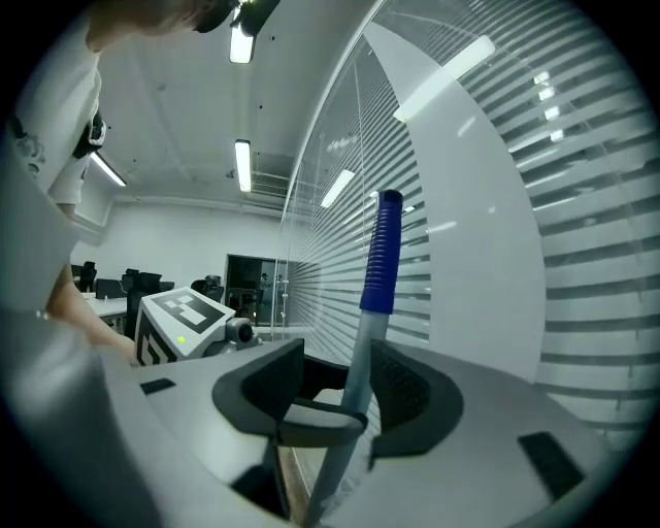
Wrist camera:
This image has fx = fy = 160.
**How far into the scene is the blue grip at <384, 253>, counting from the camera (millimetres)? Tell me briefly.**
Approximately 138 mm.

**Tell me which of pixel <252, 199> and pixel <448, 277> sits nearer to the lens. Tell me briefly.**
Pixel <448, 277> is in front.

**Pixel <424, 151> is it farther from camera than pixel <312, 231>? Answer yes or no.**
no

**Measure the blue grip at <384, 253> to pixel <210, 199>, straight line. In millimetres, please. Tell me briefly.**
Estimated: 4461 mm.

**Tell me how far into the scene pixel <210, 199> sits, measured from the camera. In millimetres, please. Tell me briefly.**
Around 3041 mm.

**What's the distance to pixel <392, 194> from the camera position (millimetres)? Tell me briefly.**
Approximately 148 mm.

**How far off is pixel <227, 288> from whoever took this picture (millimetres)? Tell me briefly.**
Maybe 3552 mm.

